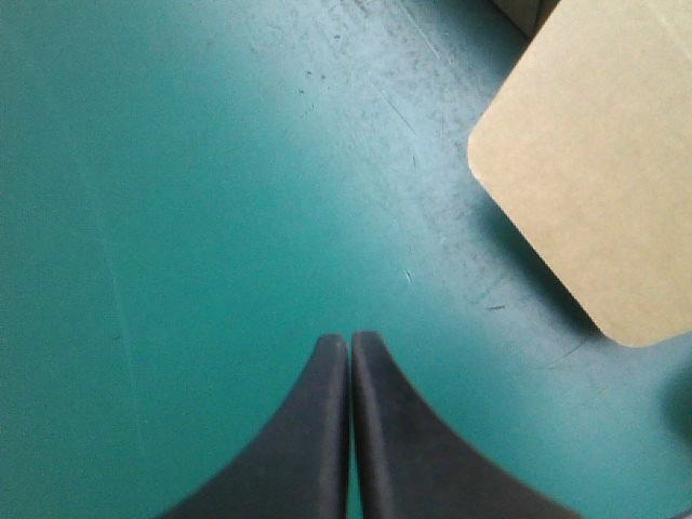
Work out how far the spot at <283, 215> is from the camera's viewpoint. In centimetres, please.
33.4 centimeters.
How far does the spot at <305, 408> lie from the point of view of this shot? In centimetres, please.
8.5 centimeters.
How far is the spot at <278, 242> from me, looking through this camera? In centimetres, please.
33.2 centimeters.
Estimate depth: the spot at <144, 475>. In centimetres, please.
32.8 centimeters.
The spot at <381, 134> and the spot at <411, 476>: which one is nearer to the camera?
The spot at <411, 476>.
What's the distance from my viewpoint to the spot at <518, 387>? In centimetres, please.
28.6 centimeters.
